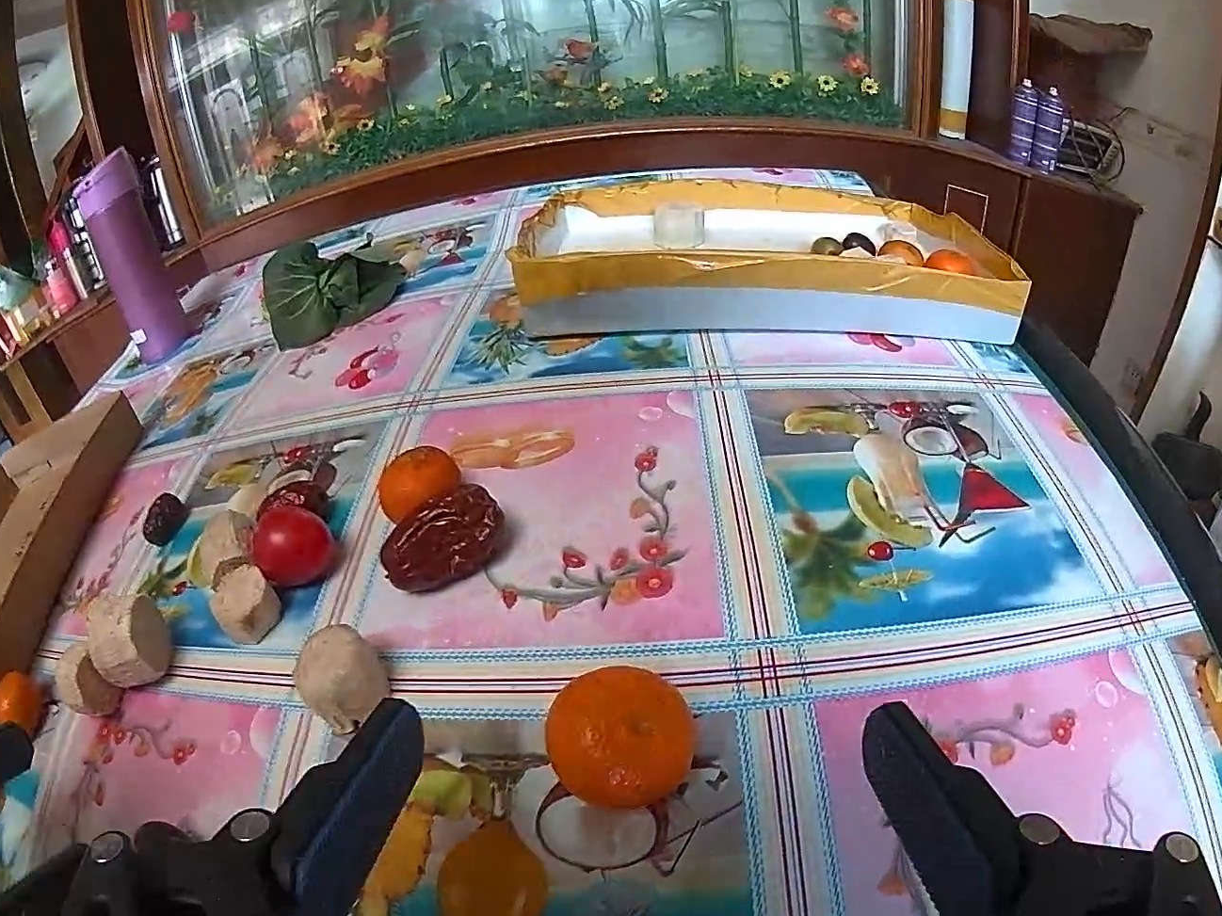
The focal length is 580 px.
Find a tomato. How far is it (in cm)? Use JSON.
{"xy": [291, 539], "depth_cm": 18.0}
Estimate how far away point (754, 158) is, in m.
1.019
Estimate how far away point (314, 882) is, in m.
0.062
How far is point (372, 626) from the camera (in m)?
0.181
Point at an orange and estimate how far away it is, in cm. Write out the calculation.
Position in the image: (620, 731)
Edges: (545, 737), (693, 737)
Span in the image = 693 − 545 = 148 px
Actual span ≈ 3.5 cm
Depth = focal length × actual span ÷ span in the image = 580 × 3.5 ÷ 148 = 13.7 cm
